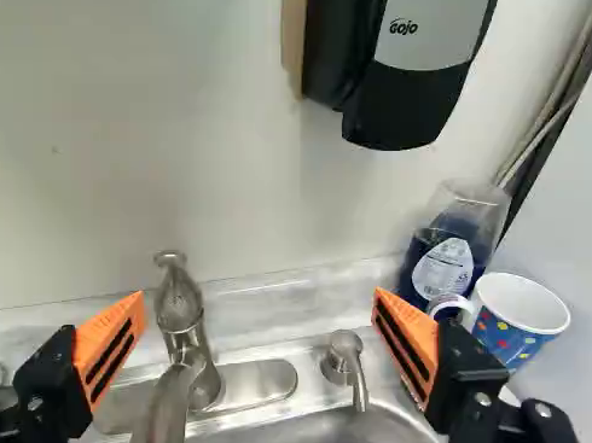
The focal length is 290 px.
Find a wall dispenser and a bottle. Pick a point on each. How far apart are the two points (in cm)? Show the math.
Wall dispenser: pixel (402, 0), depth ≈ 17.6 cm
Bottle: pixel (456, 237), depth ≈ 34.3 cm
Difference in the image plane ≈ 21.2 cm
Depth difference = 34.3 - 17.6 = 16.7 cm
Total distance = √(difference in the image plane² + depth difference²) = √(21.2² + 16.7²) = 27.0 cm
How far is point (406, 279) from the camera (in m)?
0.414
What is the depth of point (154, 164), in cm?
30.0
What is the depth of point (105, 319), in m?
0.143
